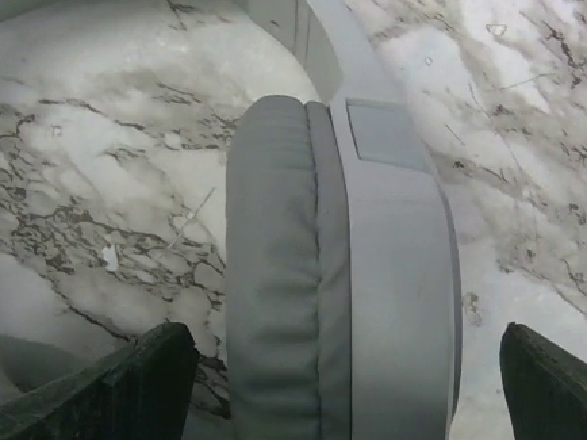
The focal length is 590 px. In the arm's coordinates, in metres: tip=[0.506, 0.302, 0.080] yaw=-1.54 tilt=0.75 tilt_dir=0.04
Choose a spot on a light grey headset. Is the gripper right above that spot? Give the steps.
Light grey headset: pixel (344, 329)
Spot straight below the gripper: (345, 336)
Error right in the image ≈ 0.002 m
Error up in the image ≈ 0.011 m
Image right, in the arm's axes = (cos(yaw), sin(yaw)) = (cos(-1.54), sin(-1.54)) = (0.031, -1.000)
Image up, in the arm's axes = (-sin(yaw), cos(yaw)) = (1.000, 0.031)
Move = error right × image right + error up × image up = 0.002 × (0.031, -1.000) + 0.011 × (1.000, 0.031) = (0.011, -0.002) m
Goal = tip + move = (0.506, 0.302) + (0.011, -0.002) = (0.517, 0.300) m
Distance to move = √(0.011² + (-0.002)²) = 0.011 m
Lined up (within 0.02 m)? 0.011 < 0.02, so yes
